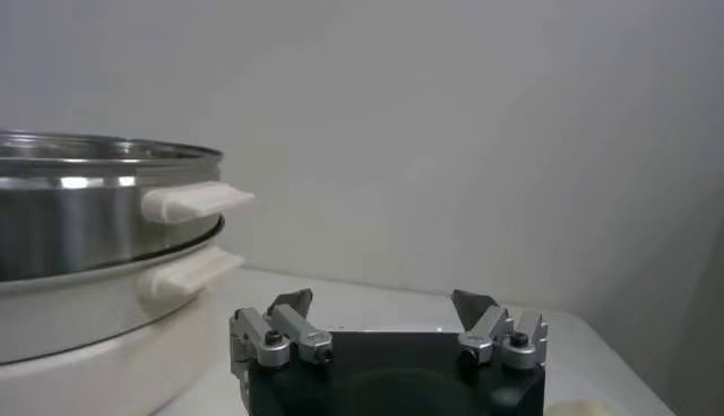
> Tell me which of the spot at pixel (263, 189) and the spot at pixel (576, 71) is more distant from the lens.
spot at pixel (263, 189)
> What's the z-distance of the spot at pixel (378, 202) from the camera (centimeters)? Leave out the unit.
60.0
> Verify: the spot at pixel (139, 155) has smaller depth from the camera than the spot at pixel (632, 136).
yes
> distance from camera to the spot at pixel (406, 114) (centimeters)? Leave out the unit.
56.6
